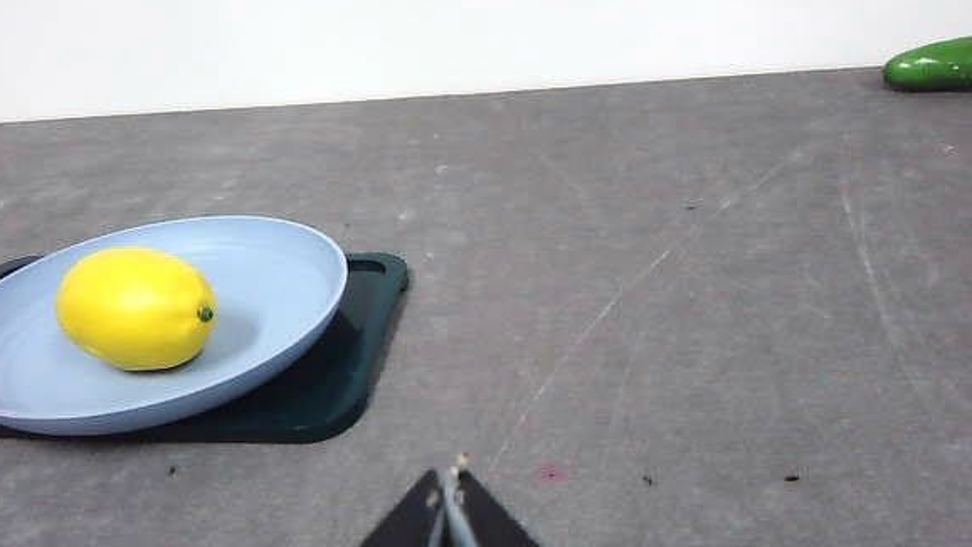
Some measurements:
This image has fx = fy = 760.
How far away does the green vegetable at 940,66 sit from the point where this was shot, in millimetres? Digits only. 607
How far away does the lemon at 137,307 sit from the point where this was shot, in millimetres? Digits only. 337
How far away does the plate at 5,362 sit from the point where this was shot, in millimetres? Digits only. 379
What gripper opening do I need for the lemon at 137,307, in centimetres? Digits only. 7.1
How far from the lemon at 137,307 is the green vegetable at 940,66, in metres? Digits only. 0.631
